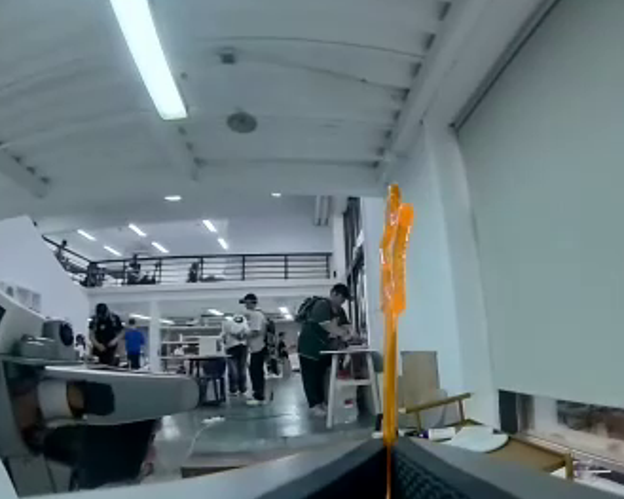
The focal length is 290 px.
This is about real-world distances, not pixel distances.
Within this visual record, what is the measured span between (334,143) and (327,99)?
20.46 inches

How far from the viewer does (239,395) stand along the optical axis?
12.625 ft

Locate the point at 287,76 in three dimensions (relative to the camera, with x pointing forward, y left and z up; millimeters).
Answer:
(1943, 213, 1187)

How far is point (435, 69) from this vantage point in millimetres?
1555

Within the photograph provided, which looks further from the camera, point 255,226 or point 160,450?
point 255,226

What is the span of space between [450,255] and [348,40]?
147.6cm

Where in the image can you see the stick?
(389, 395)

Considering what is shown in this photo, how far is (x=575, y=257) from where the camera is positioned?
829 mm

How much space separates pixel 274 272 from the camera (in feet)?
14.868

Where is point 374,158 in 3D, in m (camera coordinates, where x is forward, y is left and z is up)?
(2.756, -0.576, 0.899)

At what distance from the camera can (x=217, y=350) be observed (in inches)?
154.25

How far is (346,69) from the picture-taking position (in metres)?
1.860

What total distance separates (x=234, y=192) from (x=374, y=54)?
178.9cm

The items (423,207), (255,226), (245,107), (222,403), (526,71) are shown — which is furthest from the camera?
(255,226)

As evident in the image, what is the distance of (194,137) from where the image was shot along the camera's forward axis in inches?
98.64

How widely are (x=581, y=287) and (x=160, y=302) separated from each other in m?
5.114

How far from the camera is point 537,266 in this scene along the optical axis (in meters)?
1.046

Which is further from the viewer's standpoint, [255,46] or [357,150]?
[357,150]
